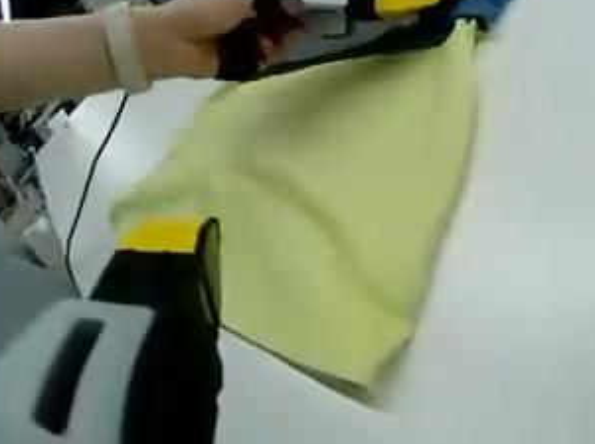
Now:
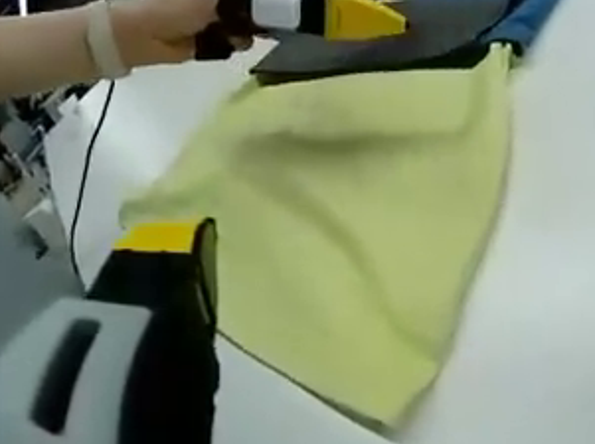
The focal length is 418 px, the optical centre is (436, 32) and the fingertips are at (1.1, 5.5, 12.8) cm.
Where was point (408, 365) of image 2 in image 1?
[383, 327]
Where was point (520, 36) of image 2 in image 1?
[486, 12]
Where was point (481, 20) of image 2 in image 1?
[448, 1]
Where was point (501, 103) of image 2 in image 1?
[467, 78]
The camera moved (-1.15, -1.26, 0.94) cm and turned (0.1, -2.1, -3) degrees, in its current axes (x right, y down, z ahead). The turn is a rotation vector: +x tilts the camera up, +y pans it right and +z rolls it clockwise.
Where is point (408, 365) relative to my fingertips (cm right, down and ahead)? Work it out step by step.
In image 1: (383, 327)
Lens distortion: too large to triangulate
Depth ≈ 12.3 cm
Right of the camera ≈ -1.1 cm
Down from the camera ≈ 12.8 cm
From the fingertips = (right, down, depth) - fingertips = (-1.1, 12.8, 12.3) - (1.1, 5.5, 12.8) = (-2.2, 7.3, -0.5) cm
Between the fingers? no
